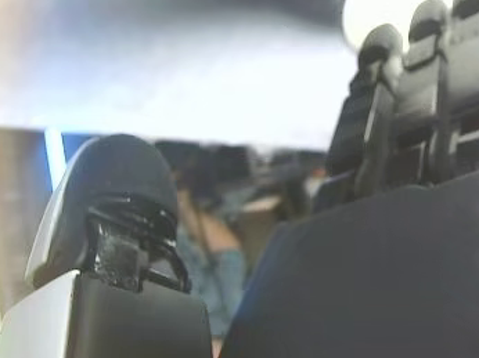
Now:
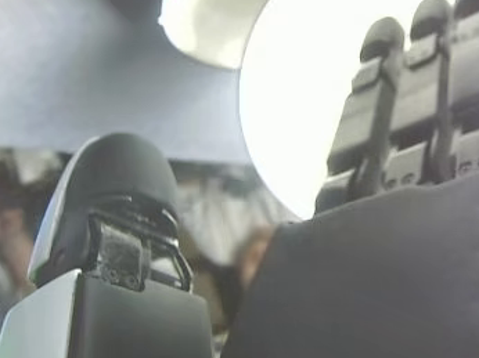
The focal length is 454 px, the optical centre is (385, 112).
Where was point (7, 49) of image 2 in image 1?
[154, 34]
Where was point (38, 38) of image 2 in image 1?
[182, 21]
